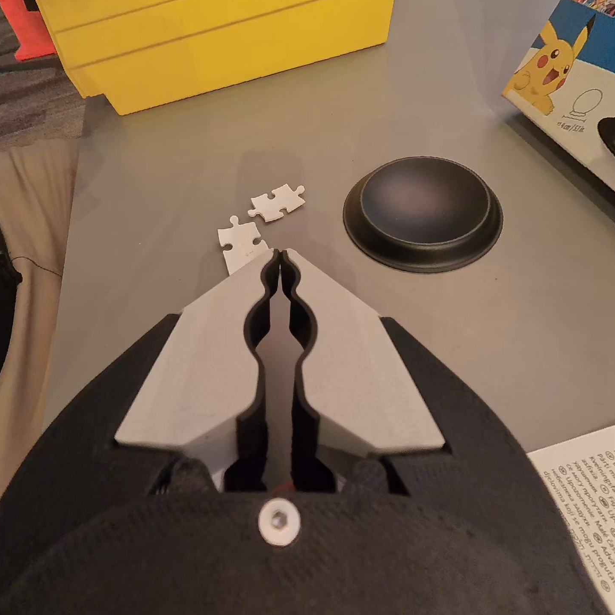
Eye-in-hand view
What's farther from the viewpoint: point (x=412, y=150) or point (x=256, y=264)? point (x=412, y=150)
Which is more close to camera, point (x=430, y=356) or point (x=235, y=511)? point (x=235, y=511)
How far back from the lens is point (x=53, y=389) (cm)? 18.1
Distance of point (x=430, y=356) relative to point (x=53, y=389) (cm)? 19.6
